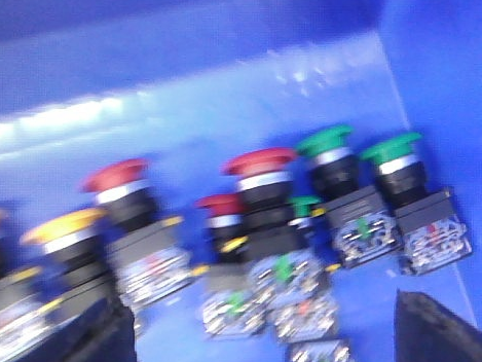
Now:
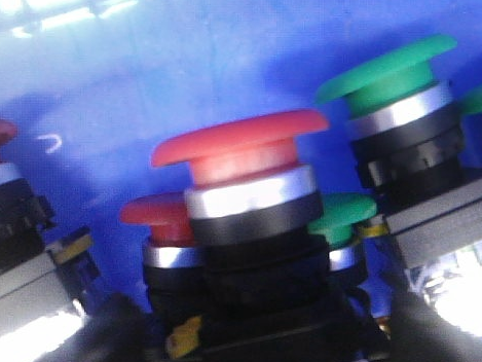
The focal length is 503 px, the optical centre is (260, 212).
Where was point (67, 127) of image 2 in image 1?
[167, 167]
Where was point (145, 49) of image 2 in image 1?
[206, 131]
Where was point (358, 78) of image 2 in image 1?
[309, 142]
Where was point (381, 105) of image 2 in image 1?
[320, 153]
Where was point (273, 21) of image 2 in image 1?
[269, 119]
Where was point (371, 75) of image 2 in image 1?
[313, 140]
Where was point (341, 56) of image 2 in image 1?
[302, 136]
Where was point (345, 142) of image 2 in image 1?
[305, 177]
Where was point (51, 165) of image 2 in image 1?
[158, 185]
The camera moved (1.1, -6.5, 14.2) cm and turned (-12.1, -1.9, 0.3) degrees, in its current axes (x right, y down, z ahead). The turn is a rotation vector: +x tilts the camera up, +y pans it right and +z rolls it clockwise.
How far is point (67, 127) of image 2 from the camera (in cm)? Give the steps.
Match in image 1: (167, 167)
Lens distortion: small
With the camera's turn undone = (167, 167) rotated by (12.1, 1.9, -0.3) degrees = (180, 57)
Disparity in x = 180 − 67 = 113 px
Pixels from centre = 180 − 260 = -80 px
Depth = (focal length × move right − pixels from centre × move ahead) / disparity = (503 × 1.1 − (-80) × 14.2) / 113 = (553.3 − (-1136)) / 113 = 1689.3 / 113 = 14.9 cm
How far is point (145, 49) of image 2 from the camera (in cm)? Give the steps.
Match in image 1: (206, 131)
Lens distortion: small
With the camera's turn undone = (206, 131) rotated by (12.1, 1.9, -0.3) degrees = (219, 17)
Disparity in x = 219 − 145 = 74 px
Pixels from centre = 219 − 260 = -41 px
Depth = (focal length × move right − pixels from centre × move ahead) / disparity = (503 × 1.1 − (-41) × 14.2) / 74 = (553.3 − (-582.2)) / 74 = 1135.5 / 74 = 15.3 cm
